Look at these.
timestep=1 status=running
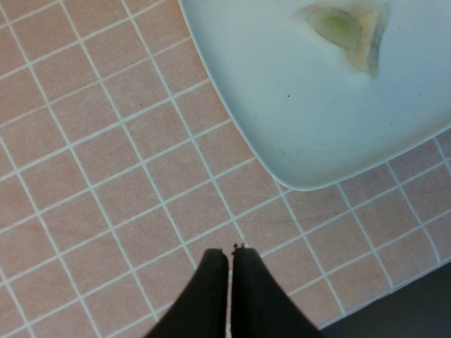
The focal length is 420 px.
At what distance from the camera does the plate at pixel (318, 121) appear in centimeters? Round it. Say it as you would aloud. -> thirty-seven centimetres
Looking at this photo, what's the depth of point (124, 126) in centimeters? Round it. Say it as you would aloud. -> thirty-six centimetres
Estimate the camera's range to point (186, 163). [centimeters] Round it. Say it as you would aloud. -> thirty-six centimetres
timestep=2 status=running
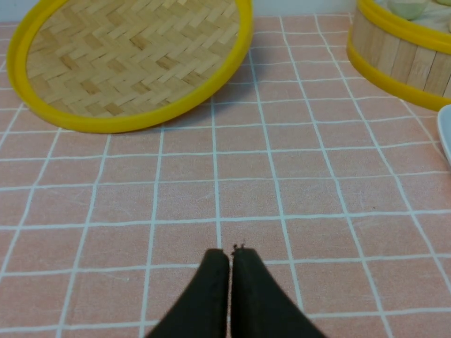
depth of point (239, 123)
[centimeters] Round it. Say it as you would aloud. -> forty centimetres
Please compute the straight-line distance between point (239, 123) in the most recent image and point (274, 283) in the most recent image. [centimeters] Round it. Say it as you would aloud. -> thirty-two centimetres
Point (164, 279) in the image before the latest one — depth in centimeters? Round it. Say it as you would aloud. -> thirty-six centimetres
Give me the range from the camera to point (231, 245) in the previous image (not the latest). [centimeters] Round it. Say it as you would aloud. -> thirty-six centimetres
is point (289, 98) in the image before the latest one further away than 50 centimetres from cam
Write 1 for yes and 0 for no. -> 0
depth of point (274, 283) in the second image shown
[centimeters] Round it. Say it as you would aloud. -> nine centimetres
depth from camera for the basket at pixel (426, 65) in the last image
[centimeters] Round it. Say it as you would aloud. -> forty centimetres
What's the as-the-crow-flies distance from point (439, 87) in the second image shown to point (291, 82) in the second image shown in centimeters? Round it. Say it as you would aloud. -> fourteen centimetres
